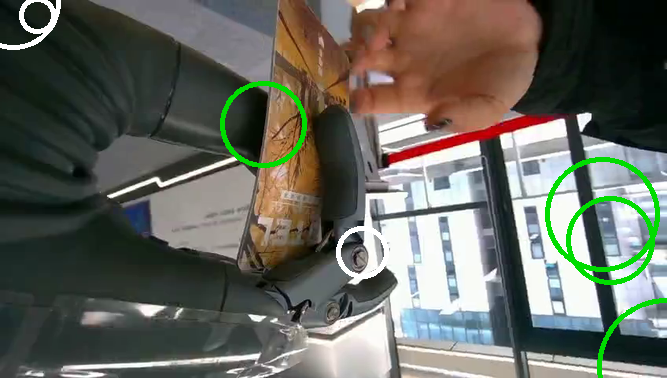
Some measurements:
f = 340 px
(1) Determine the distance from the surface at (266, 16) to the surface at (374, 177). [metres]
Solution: I'd say 1.07 m.
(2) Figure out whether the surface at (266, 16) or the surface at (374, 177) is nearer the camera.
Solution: The surface at (374, 177) is nearer.
